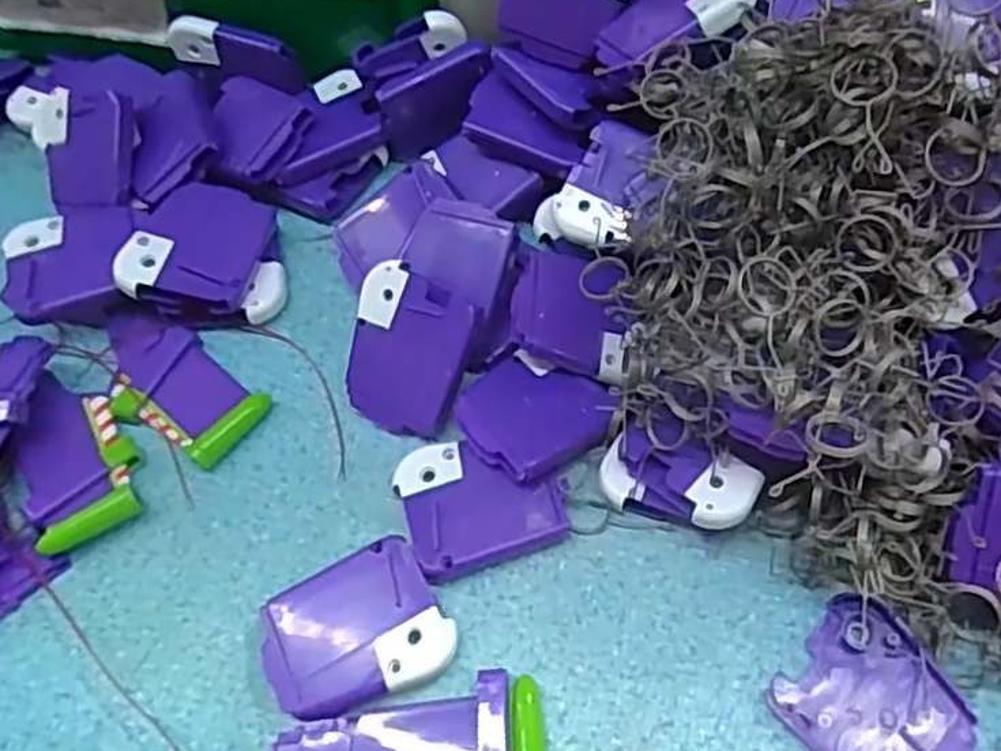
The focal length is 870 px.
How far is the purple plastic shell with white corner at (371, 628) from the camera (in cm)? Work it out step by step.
Edges: (268, 682), (434, 593)
True size ≈ 6.7 cm
Size in the image = sqrt((434 - 268)^2 + (682 - 593)^2) = 188 px
Depth = focal length * true size / size in the image = 870 * 6.7 / 188 = 31.0 cm
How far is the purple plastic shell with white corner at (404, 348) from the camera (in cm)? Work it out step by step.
Edges: (424, 277), (389, 432)
True size ≈ 6.4 cm
Size in the image = sqrt((424 - 389)^2 + (432 - 277)^2) = 159 px
Depth = focal length * true size / size in the image = 870 * 6.4 / 159 = 35.0 cm
